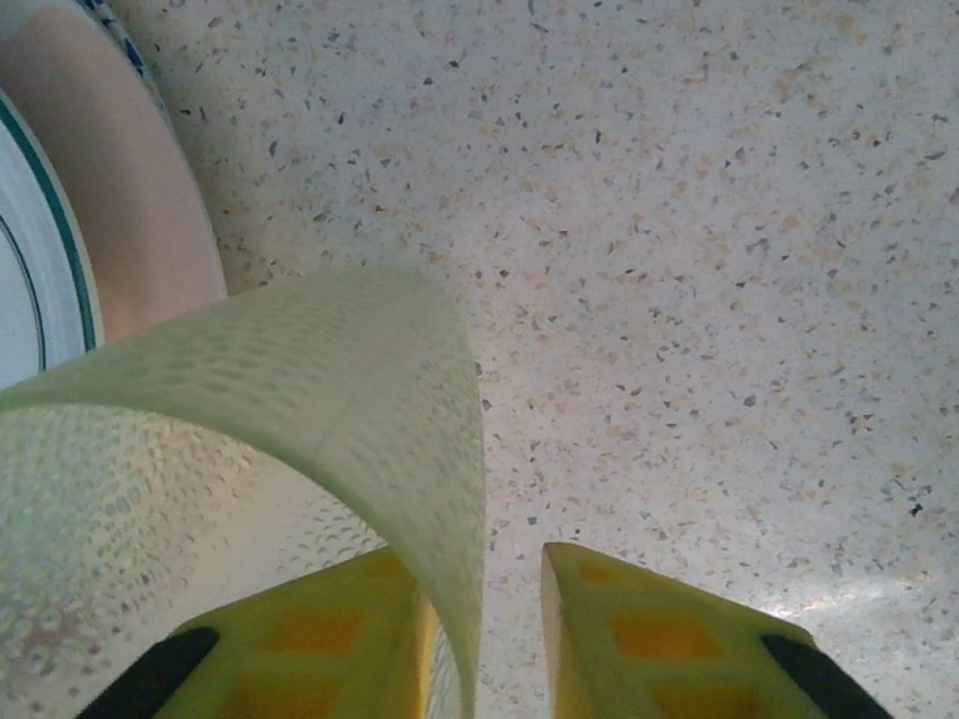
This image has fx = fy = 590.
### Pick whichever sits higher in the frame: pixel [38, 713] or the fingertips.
In the frame, the fingertips appear higher than pixel [38, 713].

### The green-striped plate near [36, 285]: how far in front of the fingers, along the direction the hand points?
The gripper's remaining advance to be level with the green-striped plate near [36, 285] is 3.6 in.

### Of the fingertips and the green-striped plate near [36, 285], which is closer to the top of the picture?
The green-striped plate near [36, 285] is closer to the top edge than the fingertips.

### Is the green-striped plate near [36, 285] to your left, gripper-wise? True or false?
true

